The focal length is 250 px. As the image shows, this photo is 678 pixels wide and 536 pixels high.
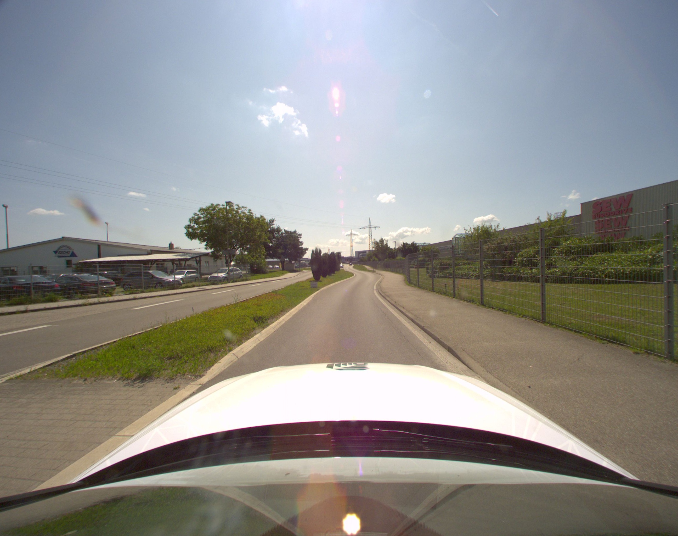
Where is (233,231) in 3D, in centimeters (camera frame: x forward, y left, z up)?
(3567, 1550, 485)

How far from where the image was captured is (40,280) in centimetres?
1277

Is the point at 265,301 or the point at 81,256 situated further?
the point at 81,256

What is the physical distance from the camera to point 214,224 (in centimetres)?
3610

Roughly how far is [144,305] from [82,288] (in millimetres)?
6696

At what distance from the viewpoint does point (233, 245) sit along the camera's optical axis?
128 feet

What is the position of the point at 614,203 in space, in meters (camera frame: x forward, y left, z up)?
(45.20, -48.31, 11.12)

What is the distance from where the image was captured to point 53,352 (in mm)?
4836

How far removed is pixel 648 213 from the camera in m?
40.6

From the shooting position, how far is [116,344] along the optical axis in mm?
4968

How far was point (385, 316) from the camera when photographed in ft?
24.8

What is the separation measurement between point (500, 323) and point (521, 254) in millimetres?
8591

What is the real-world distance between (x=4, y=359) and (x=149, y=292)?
14561mm

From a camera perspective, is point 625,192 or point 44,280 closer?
point 44,280

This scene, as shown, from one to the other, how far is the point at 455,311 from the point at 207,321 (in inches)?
268

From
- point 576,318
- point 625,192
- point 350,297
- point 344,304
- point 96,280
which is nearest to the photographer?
point 576,318

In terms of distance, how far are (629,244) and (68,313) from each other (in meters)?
22.6

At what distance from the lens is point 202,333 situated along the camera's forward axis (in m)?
5.49

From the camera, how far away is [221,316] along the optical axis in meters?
7.22

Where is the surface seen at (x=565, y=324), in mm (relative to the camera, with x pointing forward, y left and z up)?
(5178, -4528, -1163)

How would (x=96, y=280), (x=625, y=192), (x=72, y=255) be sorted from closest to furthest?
(x=96, y=280) < (x=72, y=255) < (x=625, y=192)

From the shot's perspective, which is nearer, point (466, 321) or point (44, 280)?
point (466, 321)

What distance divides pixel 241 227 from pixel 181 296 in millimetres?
24288
